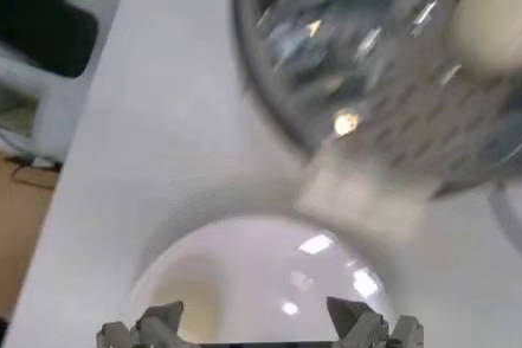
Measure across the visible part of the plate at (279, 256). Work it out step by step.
Real size ≈ 27.3 cm
Edges: (137, 280), (376, 276)
Apparent size = sqrt((376 - 137)^2 + (280 - 276)^2) = 239 px
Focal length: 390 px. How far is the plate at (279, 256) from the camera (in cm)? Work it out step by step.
Depth = focal length * real size / apparent size = 390 * 27.3 / 239 = 44.5 cm
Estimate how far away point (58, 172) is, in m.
1.097
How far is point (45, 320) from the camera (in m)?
0.444
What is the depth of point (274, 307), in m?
0.454
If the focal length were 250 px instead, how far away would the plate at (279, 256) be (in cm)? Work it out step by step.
Depth = focal length * real size / apparent size = 250 * 27.3 / 239 = 28.6 cm
